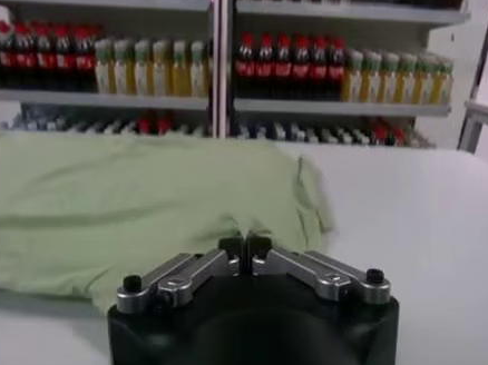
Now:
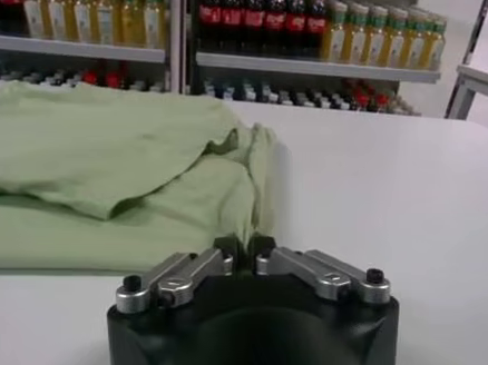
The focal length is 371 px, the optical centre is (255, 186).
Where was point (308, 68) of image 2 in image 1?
[330, 108]
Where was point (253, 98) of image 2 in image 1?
[283, 136]
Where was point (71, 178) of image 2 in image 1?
[190, 194]
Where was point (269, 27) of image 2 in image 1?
[295, 76]
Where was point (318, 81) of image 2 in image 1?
[340, 119]
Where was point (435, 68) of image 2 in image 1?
[445, 103]
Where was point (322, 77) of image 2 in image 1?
[343, 116]
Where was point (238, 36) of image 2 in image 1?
[269, 84]
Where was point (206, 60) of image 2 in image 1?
[242, 106]
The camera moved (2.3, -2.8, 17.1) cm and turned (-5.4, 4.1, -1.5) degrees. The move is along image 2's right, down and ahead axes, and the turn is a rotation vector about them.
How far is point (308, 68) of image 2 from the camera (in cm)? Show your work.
Same point in image 1: (330, 108)
Lens distortion: small
Without the rotation = (330, 108) rotated by (5.4, -4.1, 1.5) degrees = (307, 74)
Parallax in y = 74 - 68 = 6 px, too small to triangulate
Depth by eye ≈ 126.8 cm
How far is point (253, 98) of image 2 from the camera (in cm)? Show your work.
Same point in image 1: (283, 136)
Lens distortion: small
Without the rotation = (283, 136) rotated by (5.4, -4.1, 1.5) degrees = (258, 100)
Parallax in x = 258 - 253 = 5 px, too small to triangulate
Depth by eye ≈ 131.6 cm
